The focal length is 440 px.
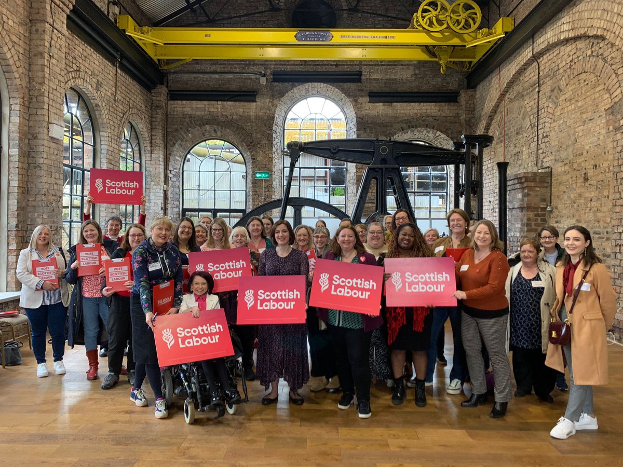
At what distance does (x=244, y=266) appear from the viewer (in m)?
3.93

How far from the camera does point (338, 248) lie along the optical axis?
11.4ft

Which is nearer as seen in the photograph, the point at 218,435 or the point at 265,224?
the point at 218,435

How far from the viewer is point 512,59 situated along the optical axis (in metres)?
9.01

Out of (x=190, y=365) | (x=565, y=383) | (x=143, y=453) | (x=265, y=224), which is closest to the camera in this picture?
(x=143, y=453)

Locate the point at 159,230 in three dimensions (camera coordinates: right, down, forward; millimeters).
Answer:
(-1150, -22, 3305)

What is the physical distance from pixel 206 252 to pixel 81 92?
622 cm

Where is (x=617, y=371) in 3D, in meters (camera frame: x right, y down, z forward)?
(3.20, 1.44, 4.57)

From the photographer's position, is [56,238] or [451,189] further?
[451,189]

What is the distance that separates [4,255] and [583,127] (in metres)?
8.63

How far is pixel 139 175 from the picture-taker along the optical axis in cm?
622

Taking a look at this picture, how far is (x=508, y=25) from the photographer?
28.6 feet

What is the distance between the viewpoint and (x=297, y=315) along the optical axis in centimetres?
335

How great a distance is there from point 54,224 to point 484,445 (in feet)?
21.2

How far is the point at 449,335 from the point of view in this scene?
6203 mm

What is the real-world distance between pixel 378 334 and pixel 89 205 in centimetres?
352

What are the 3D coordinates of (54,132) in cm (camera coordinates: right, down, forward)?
(-382, -151, 649)

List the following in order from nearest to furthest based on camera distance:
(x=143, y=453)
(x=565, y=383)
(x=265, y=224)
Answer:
(x=143, y=453)
(x=565, y=383)
(x=265, y=224)

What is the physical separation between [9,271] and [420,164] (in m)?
5.88

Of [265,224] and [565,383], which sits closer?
[565,383]

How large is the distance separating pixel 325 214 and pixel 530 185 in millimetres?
6109

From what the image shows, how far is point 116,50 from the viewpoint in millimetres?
8930

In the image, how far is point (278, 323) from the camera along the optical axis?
338cm
